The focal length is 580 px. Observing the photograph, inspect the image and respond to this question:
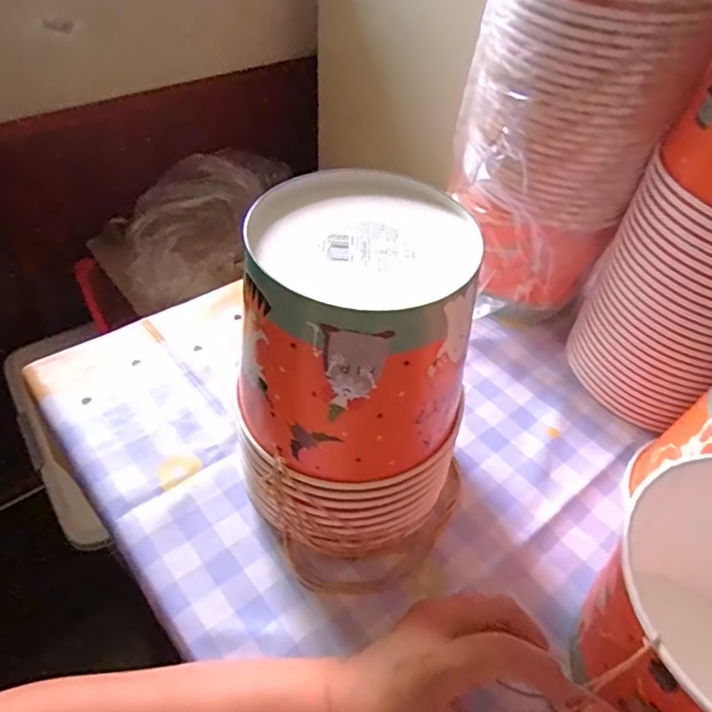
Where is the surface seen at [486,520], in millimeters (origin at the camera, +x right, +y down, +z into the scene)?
(102, 130, 451)

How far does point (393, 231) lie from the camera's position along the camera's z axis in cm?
34.2

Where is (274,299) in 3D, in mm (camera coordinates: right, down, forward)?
(-42, -29, 299)

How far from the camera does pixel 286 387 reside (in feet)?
1.072

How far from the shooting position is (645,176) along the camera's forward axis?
477mm

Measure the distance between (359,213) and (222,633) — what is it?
0.285 meters

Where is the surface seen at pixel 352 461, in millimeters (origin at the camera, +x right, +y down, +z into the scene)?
(-2, 65, 352)

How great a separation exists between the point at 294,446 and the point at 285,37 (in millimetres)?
1232

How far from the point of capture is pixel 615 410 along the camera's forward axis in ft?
1.770

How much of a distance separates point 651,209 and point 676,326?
101mm

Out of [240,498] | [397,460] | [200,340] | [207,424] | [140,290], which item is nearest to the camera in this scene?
[397,460]

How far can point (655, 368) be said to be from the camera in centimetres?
51.2

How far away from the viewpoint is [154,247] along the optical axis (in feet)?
2.853

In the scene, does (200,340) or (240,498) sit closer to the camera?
(240,498)

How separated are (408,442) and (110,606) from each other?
0.920m

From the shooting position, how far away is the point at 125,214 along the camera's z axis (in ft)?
3.170

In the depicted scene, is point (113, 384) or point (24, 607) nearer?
point (113, 384)

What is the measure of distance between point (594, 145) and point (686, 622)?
360 millimetres

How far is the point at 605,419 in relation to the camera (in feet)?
1.753

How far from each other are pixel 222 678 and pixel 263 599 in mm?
72

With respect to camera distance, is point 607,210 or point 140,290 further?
point 140,290

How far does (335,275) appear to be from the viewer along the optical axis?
1.004 ft

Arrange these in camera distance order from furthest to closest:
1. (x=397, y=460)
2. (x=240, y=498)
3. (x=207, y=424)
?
(x=207, y=424), (x=240, y=498), (x=397, y=460)
